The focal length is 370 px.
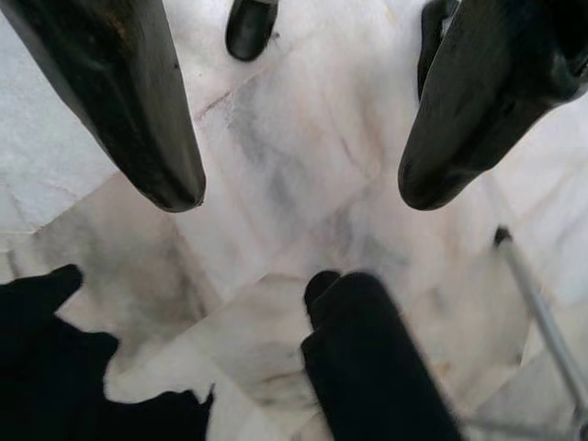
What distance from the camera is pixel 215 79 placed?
62.6 cm

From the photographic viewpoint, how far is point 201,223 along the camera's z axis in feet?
2.23

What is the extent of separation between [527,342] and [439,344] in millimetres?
220

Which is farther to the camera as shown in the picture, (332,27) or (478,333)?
(478,333)

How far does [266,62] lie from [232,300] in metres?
0.45

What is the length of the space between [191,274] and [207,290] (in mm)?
45

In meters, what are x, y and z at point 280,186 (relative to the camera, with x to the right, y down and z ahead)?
(-0.025, -0.071, 0.681)

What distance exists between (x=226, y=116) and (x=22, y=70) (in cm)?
33.0

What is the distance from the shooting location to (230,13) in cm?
59.3

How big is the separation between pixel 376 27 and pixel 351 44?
0.05 m

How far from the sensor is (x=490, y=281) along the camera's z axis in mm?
781

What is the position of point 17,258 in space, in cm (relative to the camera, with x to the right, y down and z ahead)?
(-50.3, 6.1, 65.6)

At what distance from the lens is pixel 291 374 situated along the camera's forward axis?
781mm

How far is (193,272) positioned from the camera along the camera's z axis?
0.70 m

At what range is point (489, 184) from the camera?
72.4 cm

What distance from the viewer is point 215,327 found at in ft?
2.40

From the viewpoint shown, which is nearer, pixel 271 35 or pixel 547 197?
pixel 271 35

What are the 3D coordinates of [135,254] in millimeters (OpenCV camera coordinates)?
(-297, 56, 680)

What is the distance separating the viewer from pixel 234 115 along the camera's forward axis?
64.3cm

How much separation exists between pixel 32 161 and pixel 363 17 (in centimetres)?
62.0
